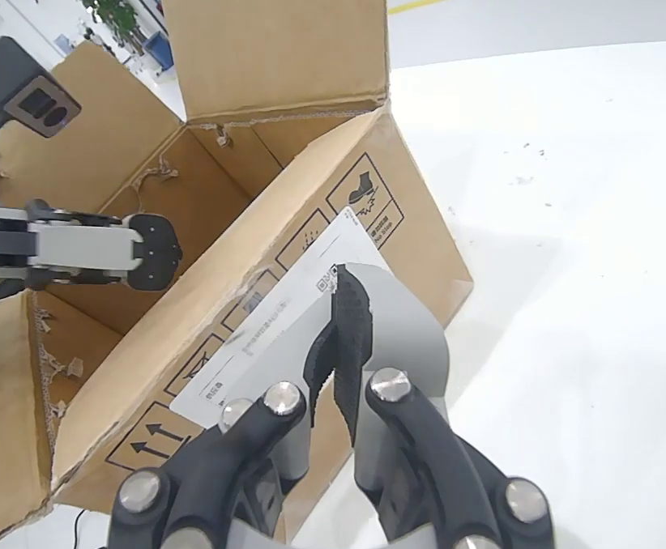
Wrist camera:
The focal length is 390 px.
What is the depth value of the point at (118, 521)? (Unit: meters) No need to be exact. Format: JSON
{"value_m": 0.06}

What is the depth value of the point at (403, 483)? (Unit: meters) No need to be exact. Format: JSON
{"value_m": 0.08}

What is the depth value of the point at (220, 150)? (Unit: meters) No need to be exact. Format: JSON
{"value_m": 0.37}

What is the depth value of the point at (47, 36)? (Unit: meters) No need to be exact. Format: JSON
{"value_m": 5.53}

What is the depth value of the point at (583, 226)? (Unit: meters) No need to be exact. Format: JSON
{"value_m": 0.28}

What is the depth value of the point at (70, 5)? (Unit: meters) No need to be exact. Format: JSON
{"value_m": 5.48}

